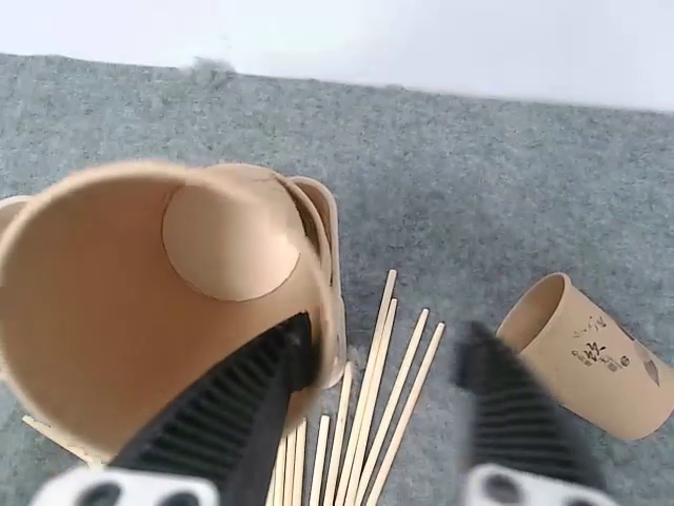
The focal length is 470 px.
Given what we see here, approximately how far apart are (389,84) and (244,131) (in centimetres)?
14.2

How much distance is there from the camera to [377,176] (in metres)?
0.387

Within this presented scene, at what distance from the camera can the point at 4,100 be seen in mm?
449

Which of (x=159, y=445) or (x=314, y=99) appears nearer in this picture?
(x=159, y=445)

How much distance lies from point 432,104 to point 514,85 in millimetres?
76

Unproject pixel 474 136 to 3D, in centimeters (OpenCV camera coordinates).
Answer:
(10.6, -9.8, 39.7)

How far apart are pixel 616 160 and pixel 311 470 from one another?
33.0 centimetres

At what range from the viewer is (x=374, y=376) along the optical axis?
1.068 feet

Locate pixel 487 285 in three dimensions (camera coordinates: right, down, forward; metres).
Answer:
(0.103, 0.023, 0.348)

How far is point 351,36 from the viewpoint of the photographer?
40.3 centimetres

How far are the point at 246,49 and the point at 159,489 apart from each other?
419 millimetres

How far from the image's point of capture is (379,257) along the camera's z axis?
1.178ft

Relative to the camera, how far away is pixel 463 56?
412 mm

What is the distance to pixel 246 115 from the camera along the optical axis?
42.3 centimetres

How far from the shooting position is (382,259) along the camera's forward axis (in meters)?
0.358

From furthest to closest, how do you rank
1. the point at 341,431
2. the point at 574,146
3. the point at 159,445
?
the point at 574,146, the point at 341,431, the point at 159,445

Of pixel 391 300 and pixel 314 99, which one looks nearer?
pixel 391 300

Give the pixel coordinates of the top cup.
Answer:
(158, 306)
